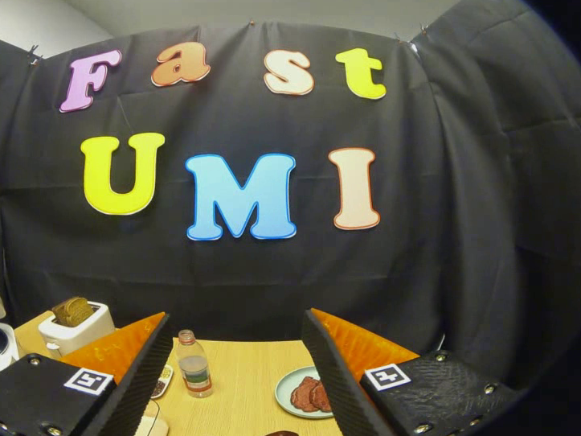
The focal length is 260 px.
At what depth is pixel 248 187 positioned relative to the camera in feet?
2.506

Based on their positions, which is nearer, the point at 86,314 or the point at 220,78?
the point at 86,314

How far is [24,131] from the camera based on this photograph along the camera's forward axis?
0.553 m

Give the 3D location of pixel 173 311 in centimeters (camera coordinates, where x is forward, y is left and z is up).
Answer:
(74.4, 37.0, -36.3)

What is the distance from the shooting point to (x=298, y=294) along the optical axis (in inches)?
30.94

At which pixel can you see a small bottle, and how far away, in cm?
[195, 375], 38.7 cm

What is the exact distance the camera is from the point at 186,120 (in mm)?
739

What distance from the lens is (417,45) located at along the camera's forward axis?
31.54 inches

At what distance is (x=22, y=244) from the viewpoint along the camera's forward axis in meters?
0.585

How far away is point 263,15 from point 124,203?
75.67 inches

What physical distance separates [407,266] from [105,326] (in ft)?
3.090

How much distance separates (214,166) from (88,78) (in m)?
0.702

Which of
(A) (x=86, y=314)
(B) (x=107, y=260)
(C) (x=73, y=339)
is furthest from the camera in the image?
(B) (x=107, y=260)

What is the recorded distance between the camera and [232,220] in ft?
2.484

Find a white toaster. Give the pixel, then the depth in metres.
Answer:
(76, 324), 0.395 metres

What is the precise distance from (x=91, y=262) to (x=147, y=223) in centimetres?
28.9

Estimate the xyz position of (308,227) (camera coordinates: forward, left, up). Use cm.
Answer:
(79.0, -5.8, -3.2)

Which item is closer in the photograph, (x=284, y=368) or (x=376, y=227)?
(x=284, y=368)

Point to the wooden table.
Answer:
(241, 403)

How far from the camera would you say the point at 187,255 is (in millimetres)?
749
